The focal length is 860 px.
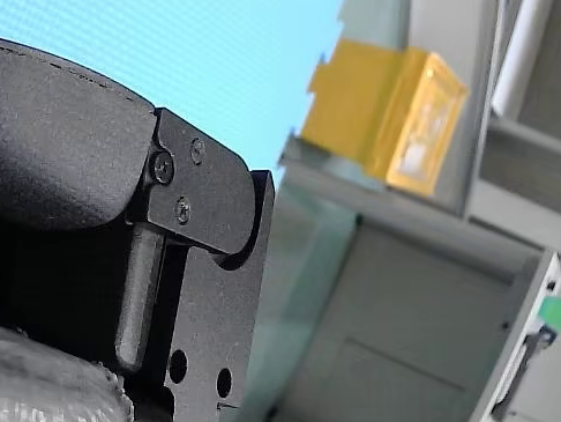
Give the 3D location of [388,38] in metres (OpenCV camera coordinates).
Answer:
(0.222, -0.349, 1.686)

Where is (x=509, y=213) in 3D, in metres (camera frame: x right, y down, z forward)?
(0.582, 0.011, 2.072)

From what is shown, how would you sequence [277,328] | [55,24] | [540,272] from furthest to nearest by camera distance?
[277,328] > [540,272] > [55,24]

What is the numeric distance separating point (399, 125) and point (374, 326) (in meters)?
0.729

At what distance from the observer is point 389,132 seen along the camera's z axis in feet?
4.524

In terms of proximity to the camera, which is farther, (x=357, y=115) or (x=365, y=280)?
(x=365, y=280)

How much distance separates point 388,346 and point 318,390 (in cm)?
21.0

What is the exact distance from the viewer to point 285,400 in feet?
6.715

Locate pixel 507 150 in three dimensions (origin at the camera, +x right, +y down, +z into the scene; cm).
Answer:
(58.2, -14.9, 208.9)

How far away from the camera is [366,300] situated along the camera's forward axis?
1979 millimetres

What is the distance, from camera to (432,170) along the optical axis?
5.211 feet

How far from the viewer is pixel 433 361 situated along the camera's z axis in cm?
190.8

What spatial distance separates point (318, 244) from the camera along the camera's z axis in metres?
1.833

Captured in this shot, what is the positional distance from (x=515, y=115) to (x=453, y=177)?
0.295 m

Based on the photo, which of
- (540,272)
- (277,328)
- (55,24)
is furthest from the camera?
(277,328)

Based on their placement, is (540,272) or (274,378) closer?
(540,272)

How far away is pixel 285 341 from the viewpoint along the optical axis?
190.9cm

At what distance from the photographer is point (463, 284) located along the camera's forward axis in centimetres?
188.5

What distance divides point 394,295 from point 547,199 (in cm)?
48.1

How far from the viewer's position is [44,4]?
0.293m

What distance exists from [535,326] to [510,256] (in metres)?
0.166

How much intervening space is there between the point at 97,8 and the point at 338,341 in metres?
1.744
